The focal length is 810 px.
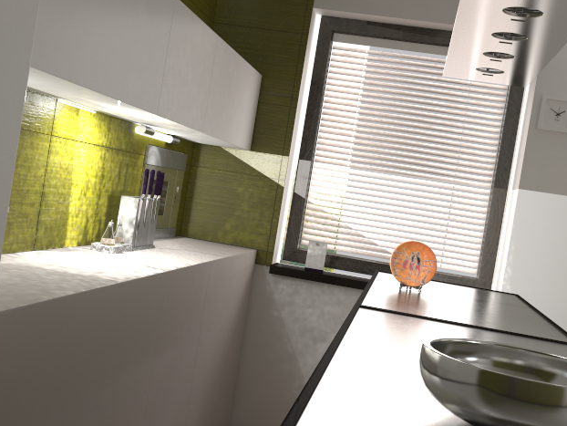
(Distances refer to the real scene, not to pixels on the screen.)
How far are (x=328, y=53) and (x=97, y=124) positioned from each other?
1868mm

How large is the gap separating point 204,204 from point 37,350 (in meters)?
2.74

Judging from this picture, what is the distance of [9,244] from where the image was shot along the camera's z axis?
2668 millimetres

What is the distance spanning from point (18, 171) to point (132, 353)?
0.70 metres

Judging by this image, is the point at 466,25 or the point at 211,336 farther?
the point at 211,336

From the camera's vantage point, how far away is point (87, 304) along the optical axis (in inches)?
86.3

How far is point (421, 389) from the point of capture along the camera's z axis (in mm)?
1406

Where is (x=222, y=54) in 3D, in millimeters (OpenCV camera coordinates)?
(-275, -719, 3656)

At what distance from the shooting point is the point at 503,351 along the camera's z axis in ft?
4.51

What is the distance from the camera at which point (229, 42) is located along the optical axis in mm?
4615

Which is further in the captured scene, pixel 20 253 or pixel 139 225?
pixel 139 225

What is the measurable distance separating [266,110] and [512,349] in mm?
3346

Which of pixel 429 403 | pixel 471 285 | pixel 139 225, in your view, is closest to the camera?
pixel 429 403

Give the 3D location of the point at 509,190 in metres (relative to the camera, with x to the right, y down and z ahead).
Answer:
(1.30, -0.13, 4.67)

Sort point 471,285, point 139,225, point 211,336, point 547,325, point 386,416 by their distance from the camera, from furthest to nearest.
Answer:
1. point 471,285
2. point 211,336
3. point 139,225
4. point 547,325
5. point 386,416

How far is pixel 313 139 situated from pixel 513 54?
217 centimetres

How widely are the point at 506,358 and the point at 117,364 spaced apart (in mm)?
1465

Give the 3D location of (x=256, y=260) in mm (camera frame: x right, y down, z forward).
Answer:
(-153, 269, 4592)

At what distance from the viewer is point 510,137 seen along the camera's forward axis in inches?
178

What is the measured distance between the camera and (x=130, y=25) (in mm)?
2514

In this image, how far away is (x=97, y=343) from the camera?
232 cm

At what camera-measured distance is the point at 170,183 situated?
427 cm

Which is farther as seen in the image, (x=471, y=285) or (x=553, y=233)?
(x=471, y=285)
